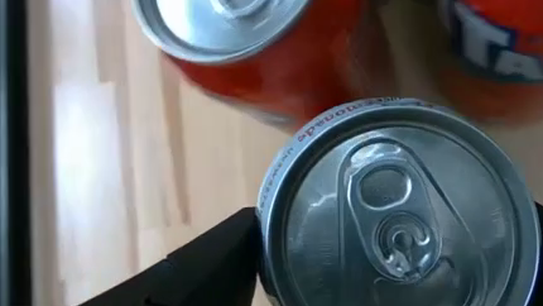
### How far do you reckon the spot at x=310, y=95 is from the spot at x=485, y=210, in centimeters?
approx. 6.0 cm

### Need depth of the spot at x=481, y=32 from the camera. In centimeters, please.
approx. 10.0 cm

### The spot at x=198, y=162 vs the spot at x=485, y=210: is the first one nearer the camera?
no

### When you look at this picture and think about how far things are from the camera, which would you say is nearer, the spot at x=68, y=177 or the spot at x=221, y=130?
the spot at x=221, y=130

